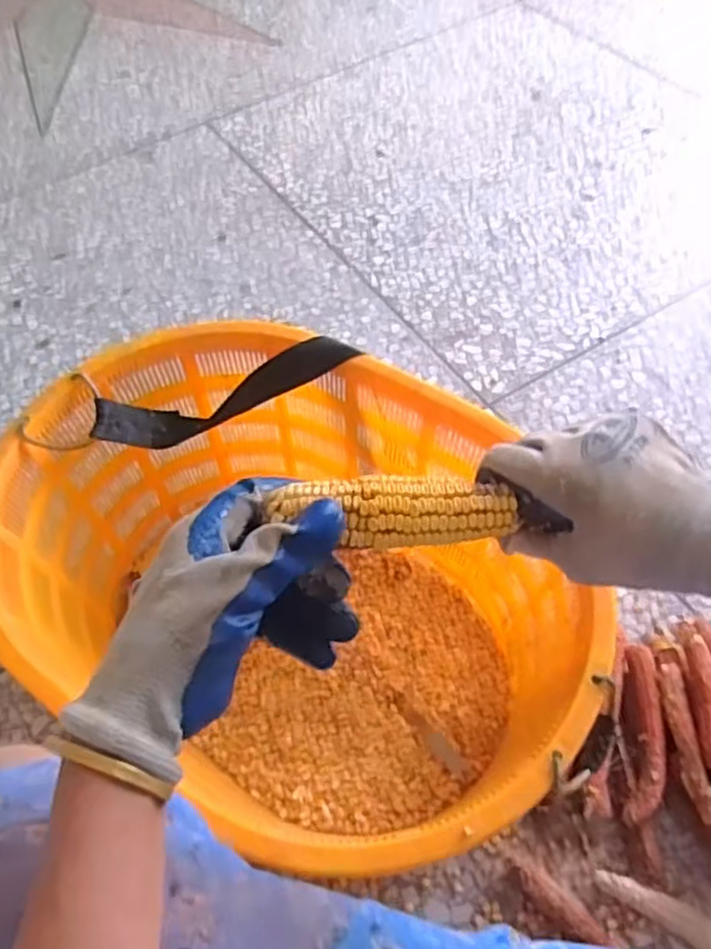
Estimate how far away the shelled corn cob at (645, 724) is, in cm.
84.2
